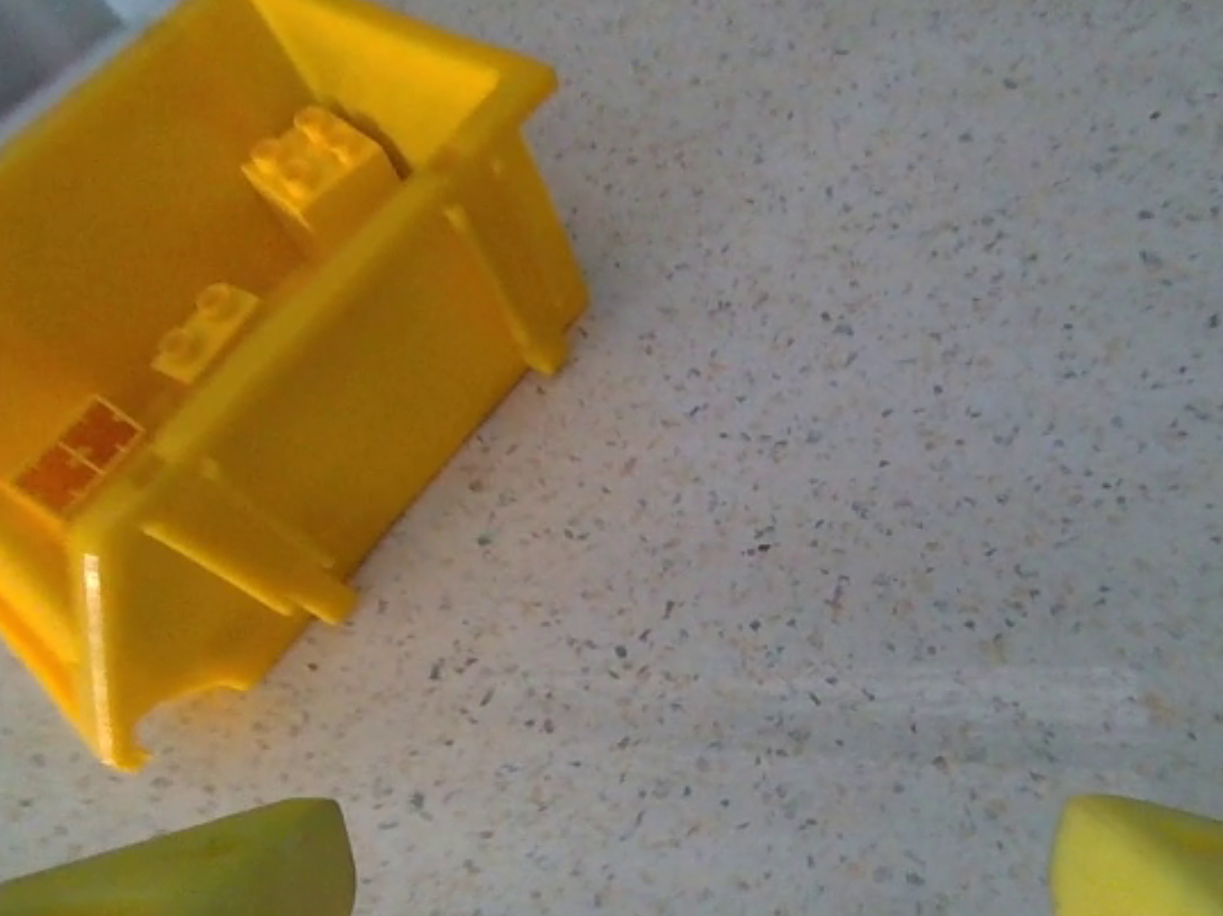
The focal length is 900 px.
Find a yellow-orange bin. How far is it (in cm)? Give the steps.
Position in the image: (386, 413)
Edges: (62, 95), (402, 512)
Size in pixels = √((402 − 62)² + (512 − 95)²) = 538 px
Physical size ≈ 13.6 cm
Distance = focal length × physical size ÷ size in pixels = 900 × 13.6 ÷ 538 = 22.8 cm
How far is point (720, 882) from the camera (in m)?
0.189
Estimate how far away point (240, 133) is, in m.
0.254
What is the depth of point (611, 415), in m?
0.249
